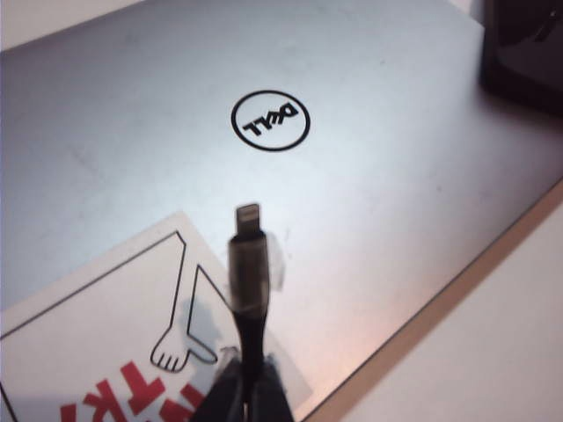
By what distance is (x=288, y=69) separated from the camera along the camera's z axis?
0.727 ft

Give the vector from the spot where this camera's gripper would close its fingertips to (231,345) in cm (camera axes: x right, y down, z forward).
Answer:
(-1.2, 1.2, 5.4)

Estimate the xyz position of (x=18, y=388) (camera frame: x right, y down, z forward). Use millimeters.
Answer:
(-91, 59, 134)

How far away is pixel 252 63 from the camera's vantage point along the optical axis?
0.221m

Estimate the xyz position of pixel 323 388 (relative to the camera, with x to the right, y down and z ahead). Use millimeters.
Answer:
(12, 64, 145)

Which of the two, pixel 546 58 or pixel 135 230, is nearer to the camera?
pixel 135 230

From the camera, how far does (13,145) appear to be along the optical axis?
180mm

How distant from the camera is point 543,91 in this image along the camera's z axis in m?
0.219

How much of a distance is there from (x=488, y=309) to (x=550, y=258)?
4.8 centimetres

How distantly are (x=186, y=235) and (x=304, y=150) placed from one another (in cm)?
7.0

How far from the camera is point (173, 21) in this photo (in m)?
0.230

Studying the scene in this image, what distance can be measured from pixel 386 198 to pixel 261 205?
2.32 inches

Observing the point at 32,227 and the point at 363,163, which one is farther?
the point at 363,163

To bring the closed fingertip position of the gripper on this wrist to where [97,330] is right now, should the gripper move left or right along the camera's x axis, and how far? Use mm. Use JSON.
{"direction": "left", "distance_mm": 61}

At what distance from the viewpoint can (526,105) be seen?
0.226 meters

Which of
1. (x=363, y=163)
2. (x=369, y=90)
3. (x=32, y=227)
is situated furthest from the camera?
(x=369, y=90)

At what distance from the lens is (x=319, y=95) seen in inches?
8.44

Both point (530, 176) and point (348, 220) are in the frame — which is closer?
point (348, 220)

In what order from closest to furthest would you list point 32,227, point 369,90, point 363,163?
point 32,227, point 363,163, point 369,90

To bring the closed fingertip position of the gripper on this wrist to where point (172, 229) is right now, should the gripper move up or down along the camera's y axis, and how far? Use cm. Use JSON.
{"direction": "up", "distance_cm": 3.0}

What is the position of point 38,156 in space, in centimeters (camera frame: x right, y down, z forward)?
(-11.1, -2.5, 17.8)

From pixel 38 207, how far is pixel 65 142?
3.4 centimetres

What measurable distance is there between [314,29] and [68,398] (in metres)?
0.221

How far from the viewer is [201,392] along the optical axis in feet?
0.460

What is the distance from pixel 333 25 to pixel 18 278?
0.690ft

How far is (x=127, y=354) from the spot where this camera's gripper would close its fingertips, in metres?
0.070

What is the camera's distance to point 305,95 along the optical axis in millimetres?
213
